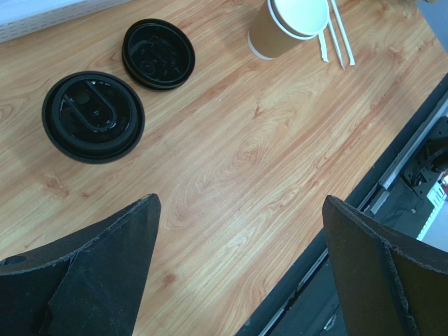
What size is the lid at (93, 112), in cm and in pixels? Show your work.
True span ≈ 8.4 cm
Edges: (93, 71), (93, 163)
Apparent span = 163 − 71 = 92 px
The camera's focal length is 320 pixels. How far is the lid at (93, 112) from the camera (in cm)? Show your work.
Depth = focal length × true span ÷ apparent span = 320 × 8.4 ÷ 92 = 29.2 cm
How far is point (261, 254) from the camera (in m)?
0.44
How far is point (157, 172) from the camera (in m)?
0.40
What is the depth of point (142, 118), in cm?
31.3
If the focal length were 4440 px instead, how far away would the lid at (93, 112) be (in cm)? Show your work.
Depth = focal length × true span ÷ apparent span = 4440 × 8.4 ÷ 92 = 405.4 cm
